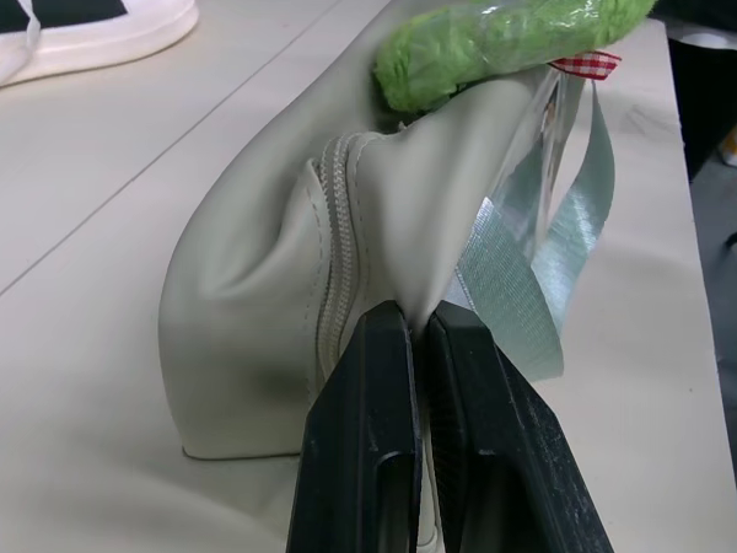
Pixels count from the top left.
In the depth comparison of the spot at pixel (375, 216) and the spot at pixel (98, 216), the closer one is the spot at pixel (375, 216).
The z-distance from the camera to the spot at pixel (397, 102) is 13.0 cm.
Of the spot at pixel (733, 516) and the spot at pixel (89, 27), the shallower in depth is the spot at pixel (733, 516).
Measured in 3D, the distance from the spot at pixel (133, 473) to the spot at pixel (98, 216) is 17.3 cm.
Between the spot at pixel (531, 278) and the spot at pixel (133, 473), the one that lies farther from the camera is the spot at pixel (133, 473).
